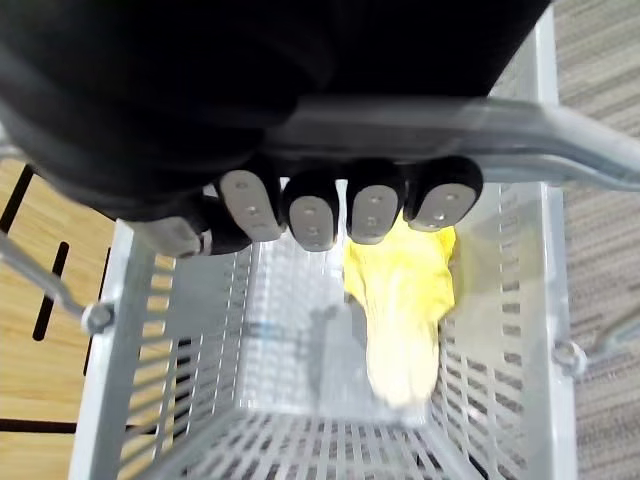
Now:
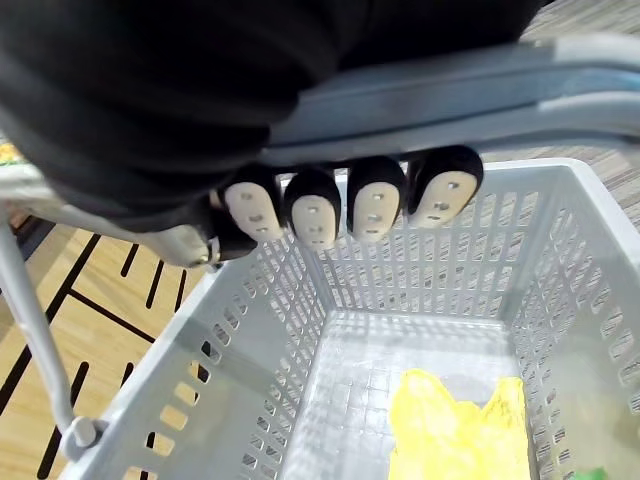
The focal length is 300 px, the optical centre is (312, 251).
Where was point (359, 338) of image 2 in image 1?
hidden
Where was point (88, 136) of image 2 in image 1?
on the gripper
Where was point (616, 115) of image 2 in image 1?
moved
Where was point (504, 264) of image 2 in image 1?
hidden
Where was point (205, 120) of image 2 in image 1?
on the gripper
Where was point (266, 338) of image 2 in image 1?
hidden
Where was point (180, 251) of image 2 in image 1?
on the gripper
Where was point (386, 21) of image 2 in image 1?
on the gripper
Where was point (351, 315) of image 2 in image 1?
hidden
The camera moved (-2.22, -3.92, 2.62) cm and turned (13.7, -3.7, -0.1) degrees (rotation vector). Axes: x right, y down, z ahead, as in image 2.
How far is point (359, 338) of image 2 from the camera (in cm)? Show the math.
Same point in image 1: hidden, so can't triangulate
Depth by eye ≈ 37.7 cm
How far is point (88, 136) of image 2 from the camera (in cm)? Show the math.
Same point in image 1: it moves with the camera, so can't triangulate
Depth by eye ≈ 5.2 cm
